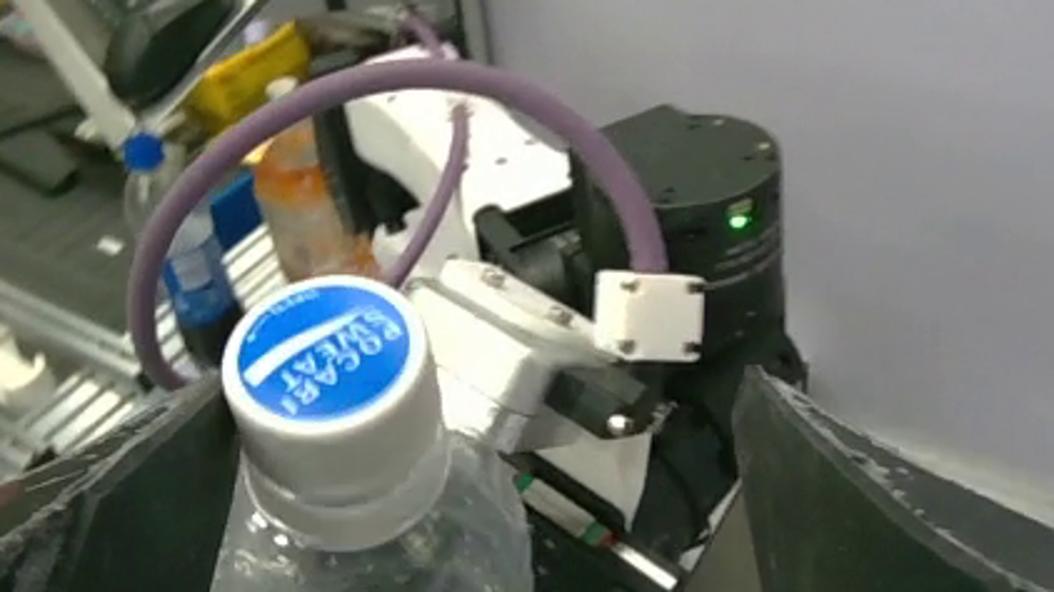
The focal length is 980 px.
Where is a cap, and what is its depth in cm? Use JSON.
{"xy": [328, 373], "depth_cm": 13.2}
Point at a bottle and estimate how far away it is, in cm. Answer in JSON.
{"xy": [378, 560], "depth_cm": 15.9}
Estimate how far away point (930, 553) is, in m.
0.083
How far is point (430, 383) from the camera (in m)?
0.138
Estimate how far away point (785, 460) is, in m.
0.123
